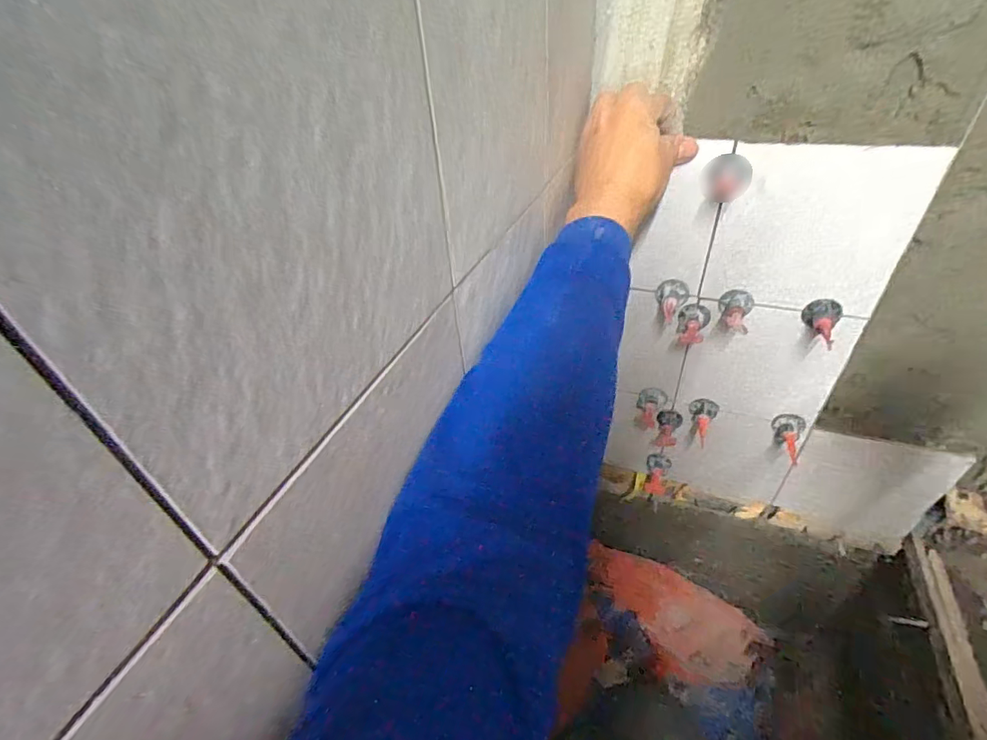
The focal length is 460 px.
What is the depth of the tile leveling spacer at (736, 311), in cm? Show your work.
Endpoints: (736, 289), (736, 331)
True span ≈ 4.2 cm
Span in the image = 331 − 289 = 42 px
Depth = focal length × true span ÷ span in the image = 460 × 4.2 ÷ 42 = 46.0 cm
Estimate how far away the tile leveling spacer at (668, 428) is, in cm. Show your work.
Endpoints: (668, 409), (668, 447)
True span ≈ 4.8 cm
Span in the image = 447 − 409 = 38 px
Depth = focal length × true span ÷ span in the image = 460 × 4.8 ÷ 38 = 58.1 cm
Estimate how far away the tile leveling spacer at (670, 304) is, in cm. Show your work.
Endpoints: (670, 278), (670, 322)
True span ≈ 4.5 cm
Span in the image = 322 − 278 = 44 px
Depth = focal length × true span ÷ span in the image = 460 × 4.5 ÷ 44 = 47.0 cm
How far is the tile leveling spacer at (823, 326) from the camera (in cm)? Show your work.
Endpoints: (815, 299), (830, 349)
True span ≈ 4.9 cm
Span in the image = √((830 − 815)² + (349 − 299)²) = 52 px
Depth = focal length × true span ÷ span in the image = 460 × 4.9 ÷ 52 = 43.3 cm
